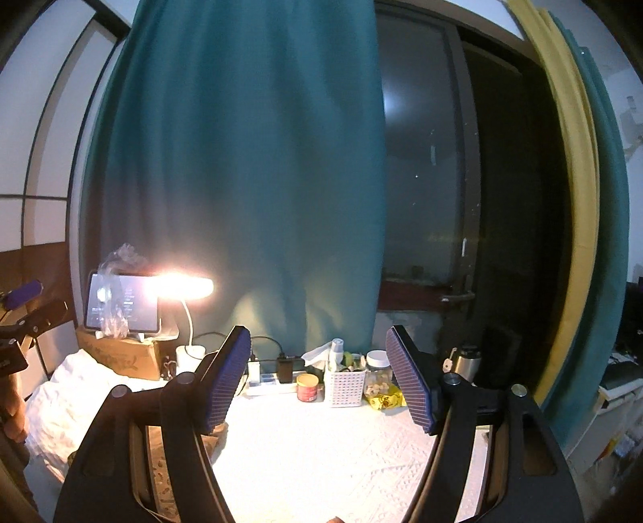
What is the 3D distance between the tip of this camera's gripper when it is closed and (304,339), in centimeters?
54.4

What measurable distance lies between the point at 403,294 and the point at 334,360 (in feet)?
0.970

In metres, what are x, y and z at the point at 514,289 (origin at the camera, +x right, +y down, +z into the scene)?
(0.666, 0.086, 0.641)

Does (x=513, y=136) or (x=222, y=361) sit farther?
(x=513, y=136)

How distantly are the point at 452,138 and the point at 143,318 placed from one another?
1061 millimetres

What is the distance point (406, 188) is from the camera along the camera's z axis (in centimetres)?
67.6

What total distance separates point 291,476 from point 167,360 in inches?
19.87

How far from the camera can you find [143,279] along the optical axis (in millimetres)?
584

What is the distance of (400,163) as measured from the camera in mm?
664

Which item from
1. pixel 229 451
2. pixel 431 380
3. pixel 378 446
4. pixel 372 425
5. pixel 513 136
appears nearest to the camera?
pixel 431 380

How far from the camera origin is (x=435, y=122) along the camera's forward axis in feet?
2.104

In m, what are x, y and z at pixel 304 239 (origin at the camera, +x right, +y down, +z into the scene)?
(-0.028, -0.054, 0.562)

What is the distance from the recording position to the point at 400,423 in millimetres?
492

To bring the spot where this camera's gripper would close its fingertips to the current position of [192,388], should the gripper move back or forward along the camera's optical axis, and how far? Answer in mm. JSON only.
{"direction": "back", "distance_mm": 62}

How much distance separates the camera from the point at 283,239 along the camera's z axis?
1.854 feet

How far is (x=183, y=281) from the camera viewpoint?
0.502m

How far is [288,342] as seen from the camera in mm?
639

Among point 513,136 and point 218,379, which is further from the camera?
point 513,136

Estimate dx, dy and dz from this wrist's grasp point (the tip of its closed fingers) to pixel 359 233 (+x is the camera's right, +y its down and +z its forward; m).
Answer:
(0.093, -0.101, 0.409)

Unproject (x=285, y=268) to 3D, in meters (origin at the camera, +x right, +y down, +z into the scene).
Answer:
(-0.075, 0.011, 0.585)

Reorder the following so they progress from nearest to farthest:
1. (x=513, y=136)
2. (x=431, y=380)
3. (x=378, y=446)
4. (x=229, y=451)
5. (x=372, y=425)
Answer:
1. (x=431, y=380)
2. (x=229, y=451)
3. (x=378, y=446)
4. (x=372, y=425)
5. (x=513, y=136)

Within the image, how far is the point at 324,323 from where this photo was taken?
62.5cm

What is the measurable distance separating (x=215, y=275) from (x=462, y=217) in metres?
0.731

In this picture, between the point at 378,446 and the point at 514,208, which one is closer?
the point at 378,446

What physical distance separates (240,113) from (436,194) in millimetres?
592

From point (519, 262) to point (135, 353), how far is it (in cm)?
119.3

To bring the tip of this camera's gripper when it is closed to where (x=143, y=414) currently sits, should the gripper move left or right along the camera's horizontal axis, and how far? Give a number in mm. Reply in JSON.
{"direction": "left", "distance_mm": 58}
